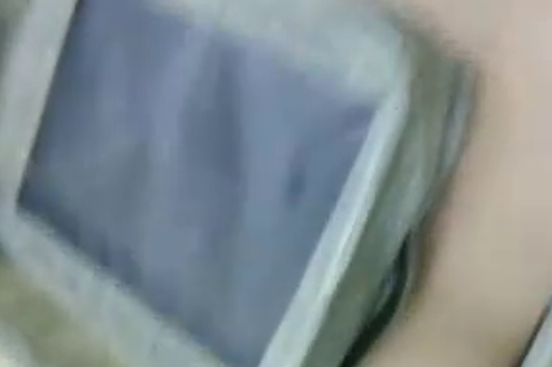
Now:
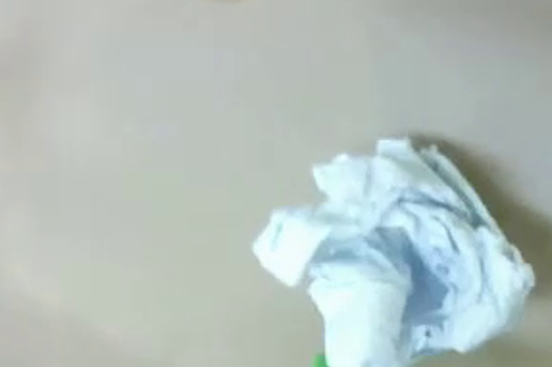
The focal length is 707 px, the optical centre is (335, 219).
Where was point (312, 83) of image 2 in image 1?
out of view
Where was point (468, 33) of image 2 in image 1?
out of view
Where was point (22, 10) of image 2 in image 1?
out of view
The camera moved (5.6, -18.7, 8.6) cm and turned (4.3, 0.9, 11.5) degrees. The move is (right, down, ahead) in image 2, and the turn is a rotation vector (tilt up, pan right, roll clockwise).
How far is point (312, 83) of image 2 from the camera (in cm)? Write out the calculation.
In image 1: out of view, so can't triangulate
Depth by eye: about 19.1 cm
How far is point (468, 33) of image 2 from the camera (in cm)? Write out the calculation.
In image 1: out of view, so can't triangulate
Depth by eye: about 17.2 cm
